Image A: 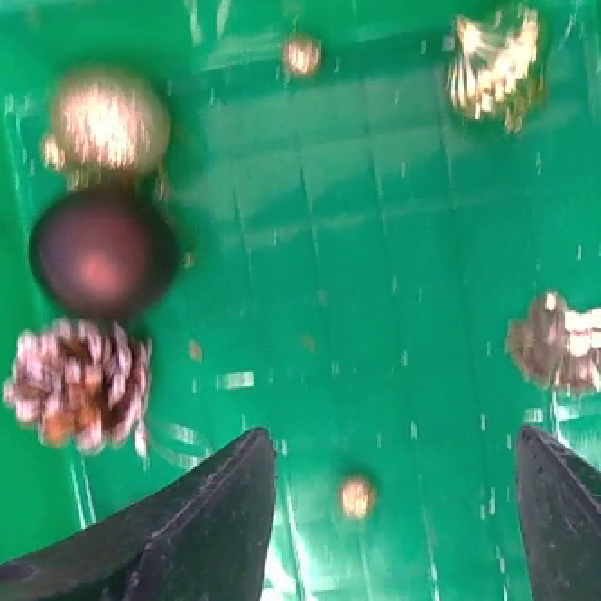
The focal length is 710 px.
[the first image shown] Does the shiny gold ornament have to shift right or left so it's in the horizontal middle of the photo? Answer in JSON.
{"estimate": "left"}
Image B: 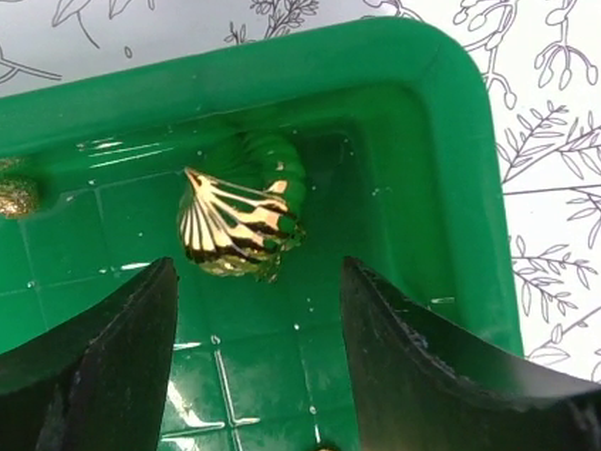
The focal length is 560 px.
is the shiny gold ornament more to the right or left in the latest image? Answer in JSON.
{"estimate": "left"}
